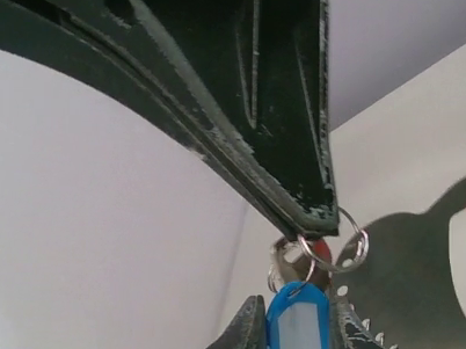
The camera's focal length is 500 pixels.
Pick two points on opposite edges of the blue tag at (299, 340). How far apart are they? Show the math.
True span ≈ 1.3 cm
Edges: (268, 340), (327, 340)
Span in pixels = 327 − 268 = 59 px
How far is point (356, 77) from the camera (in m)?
0.882
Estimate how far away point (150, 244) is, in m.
0.849
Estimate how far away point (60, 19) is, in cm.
14.0
